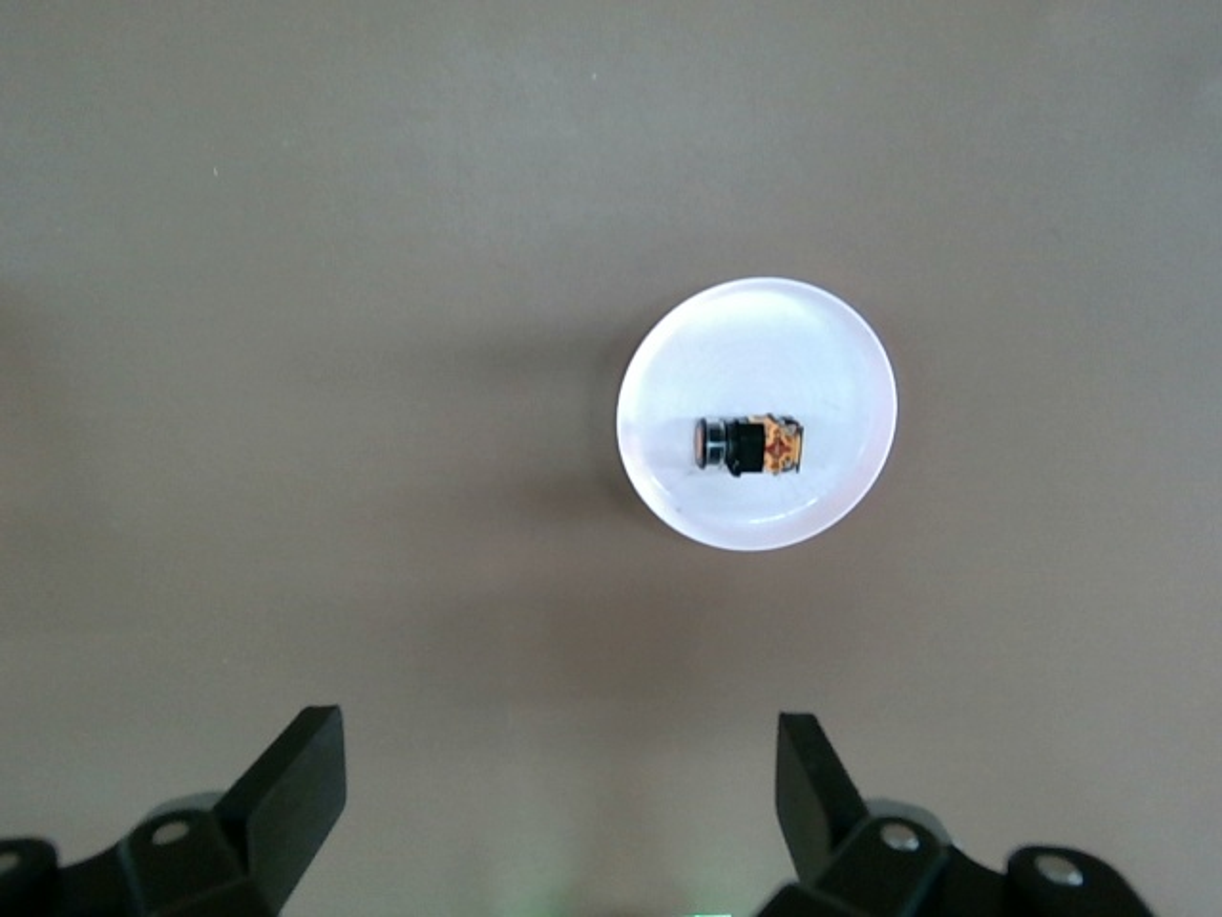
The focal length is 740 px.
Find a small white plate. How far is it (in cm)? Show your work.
Pixel: (757, 344)
Edge pixels: (617, 414), (896, 414)
Apparent span = 896 − 617 = 279 px
True span ≈ 18.8 cm
Depth = focal length × true span / apparent span = 740 × 18.8 / 279 = 49.9 cm
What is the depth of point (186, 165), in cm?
45.6
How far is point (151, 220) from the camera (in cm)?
46.5
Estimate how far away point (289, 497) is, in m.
0.521
